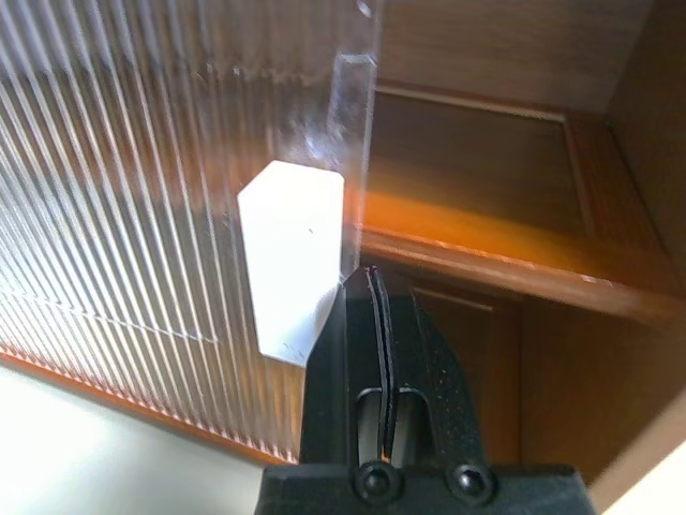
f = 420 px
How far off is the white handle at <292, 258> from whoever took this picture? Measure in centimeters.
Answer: 10.3 cm.
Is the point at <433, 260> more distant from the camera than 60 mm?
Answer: Yep.
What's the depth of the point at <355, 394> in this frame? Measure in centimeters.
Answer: 7.0 cm.
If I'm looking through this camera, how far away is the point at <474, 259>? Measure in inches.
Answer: 4.4 in.
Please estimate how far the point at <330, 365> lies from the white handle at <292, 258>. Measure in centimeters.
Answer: 3.4 cm.
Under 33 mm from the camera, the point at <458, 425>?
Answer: Nope.
